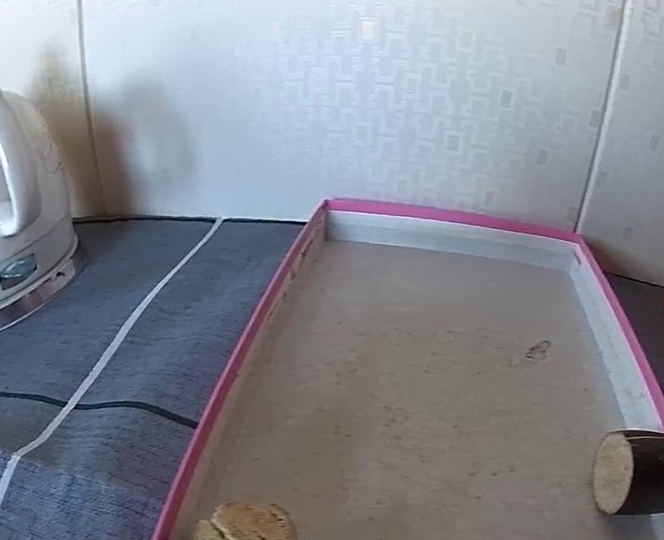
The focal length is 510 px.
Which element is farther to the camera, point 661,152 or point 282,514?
point 661,152

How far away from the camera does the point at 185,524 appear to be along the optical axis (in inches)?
5.76

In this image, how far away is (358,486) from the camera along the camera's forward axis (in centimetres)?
18.0

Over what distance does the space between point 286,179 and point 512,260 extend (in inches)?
6.92

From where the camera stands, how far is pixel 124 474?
176mm

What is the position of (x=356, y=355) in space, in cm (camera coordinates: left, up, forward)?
(-1.2, -4.3, 25.1)

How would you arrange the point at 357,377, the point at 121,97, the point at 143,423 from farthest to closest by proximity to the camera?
the point at 121,97 → the point at 357,377 → the point at 143,423

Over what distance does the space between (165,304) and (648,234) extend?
0.339 meters

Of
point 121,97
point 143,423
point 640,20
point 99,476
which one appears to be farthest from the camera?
point 121,97

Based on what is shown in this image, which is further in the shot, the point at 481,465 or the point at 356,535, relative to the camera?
the point at 481,465

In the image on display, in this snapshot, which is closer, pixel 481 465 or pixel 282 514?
pixel 282 514

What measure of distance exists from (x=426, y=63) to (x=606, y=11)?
0.418 ft

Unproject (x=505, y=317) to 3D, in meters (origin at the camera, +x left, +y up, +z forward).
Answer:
(-0.102, -0.026, 0.286)

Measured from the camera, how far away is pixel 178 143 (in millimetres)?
379

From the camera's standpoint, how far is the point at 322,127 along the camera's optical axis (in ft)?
1.158

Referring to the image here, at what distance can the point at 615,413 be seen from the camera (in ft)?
0.707

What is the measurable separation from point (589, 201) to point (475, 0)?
0.532 ft

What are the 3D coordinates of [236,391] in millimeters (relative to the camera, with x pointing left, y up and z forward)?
(40, -49, 203)

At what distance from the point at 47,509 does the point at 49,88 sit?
0.357 meters

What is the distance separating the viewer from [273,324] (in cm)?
25.5

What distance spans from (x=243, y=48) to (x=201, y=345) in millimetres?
214

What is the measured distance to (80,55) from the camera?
35.5 centimetres

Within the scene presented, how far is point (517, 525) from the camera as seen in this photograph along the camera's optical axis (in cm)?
16.1
